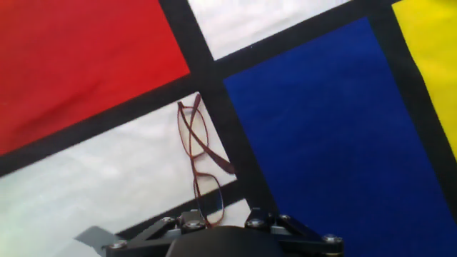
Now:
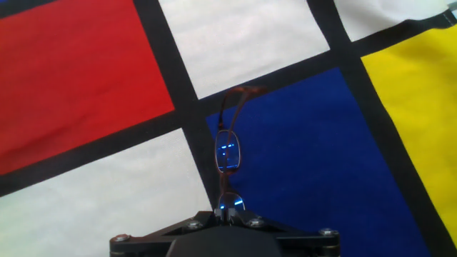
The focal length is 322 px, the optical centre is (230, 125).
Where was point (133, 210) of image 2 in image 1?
[156, 176]
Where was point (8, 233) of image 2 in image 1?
[37, 201]
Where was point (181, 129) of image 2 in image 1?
[198, 93]
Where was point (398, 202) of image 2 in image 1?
[422, 161]
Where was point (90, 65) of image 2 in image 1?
[95, 25]
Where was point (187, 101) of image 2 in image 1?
[203, 62]
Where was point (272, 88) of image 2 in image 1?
[293, 44]
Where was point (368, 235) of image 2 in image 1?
[388, 195]
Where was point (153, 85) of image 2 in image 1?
[165, 45]
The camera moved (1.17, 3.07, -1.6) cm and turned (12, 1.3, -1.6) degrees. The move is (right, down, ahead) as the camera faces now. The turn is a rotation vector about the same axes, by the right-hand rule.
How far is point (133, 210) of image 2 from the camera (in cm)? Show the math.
In image 1: (156, 176)
Lens distortion: small
With the camera's turn undone = (156, 176) rotated by (-12, -1.3, 1.6) degrees = (141, 247)
Parallax in y = 247 - 210 = 37 px
Pixels from centre = 247 - 125 = 122 px
Depth = (focal length × move down - pixels from centre × move ahead) / parallax = (322 × 3.07 - 122 × (-1.6)) / 37 = (988.54 - (-195.2)) / 37 = 1183.74 / 37 = 32.0 cm
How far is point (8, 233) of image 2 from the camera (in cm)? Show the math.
In image 1: (37, 201)
Lens distortion: small
With the camera's turn undone = (37, 201) rotated by (-12, -1.3, 1.6) degrees = (9, 273)
Parallax in y = 273 - 233 = 40 px
Pixels from centre = 273 - 125 = 148 px
Depth = (focal length × move down - pixels from centre × move ahead) / parallax = (322 × 3.07 - 148 × (-1.6)) / 40 = (988.54 - (-236.8)) / 40 = 1225.34 / 40 = 30.6 cm
